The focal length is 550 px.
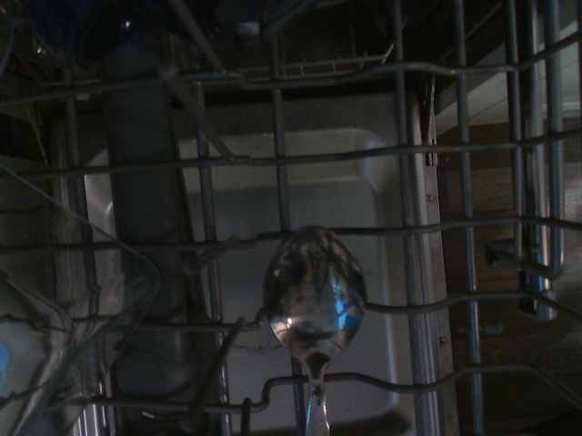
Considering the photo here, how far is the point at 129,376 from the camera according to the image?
0.742 feet

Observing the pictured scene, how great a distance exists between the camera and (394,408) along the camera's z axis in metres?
0.592

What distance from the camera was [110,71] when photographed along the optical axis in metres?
0.222

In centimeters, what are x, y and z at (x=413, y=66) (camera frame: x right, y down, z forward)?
(4.8, -5.8, 22.0)

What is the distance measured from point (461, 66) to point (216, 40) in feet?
0.334

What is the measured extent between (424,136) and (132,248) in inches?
17.07

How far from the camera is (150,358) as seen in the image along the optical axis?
0.738 ft

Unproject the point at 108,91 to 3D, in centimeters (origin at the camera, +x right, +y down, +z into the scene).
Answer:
(-7.3, -4.9, 22.2)

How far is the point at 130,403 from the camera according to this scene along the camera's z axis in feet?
0.724

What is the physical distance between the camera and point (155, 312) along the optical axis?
224mm

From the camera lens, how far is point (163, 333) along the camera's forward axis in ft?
0.736

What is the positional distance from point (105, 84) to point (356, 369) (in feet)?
1.493

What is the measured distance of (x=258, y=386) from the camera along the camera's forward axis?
1.939ft

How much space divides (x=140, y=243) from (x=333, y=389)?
419 millimetres

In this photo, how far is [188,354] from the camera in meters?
0.231

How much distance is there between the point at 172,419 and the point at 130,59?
5.91 inches

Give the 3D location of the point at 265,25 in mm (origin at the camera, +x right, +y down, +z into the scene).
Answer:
(-9, -67, 198)
